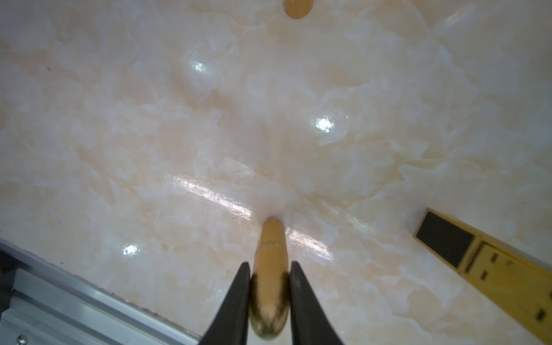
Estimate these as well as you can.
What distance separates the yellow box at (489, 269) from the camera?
The depth is 9.1 cm.
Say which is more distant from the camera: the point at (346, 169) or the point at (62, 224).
Farther: the point at (62, 224)
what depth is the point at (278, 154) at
The camera is 13.6 cm from the point at (278, 154).
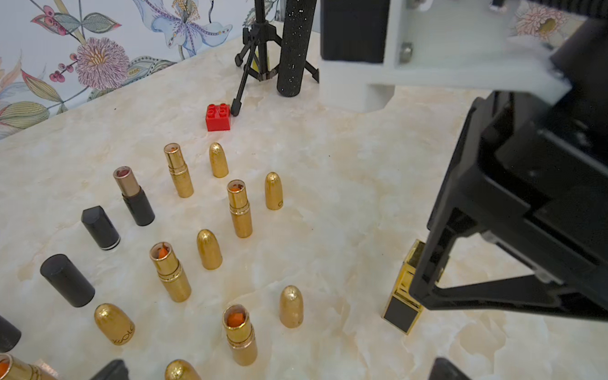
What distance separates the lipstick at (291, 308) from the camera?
The depth is 23.0 cm.
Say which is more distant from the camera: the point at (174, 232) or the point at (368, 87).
Farther: the point at (174, 232)
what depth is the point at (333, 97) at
The camera is 12.7 cm from the point at (333, 97).
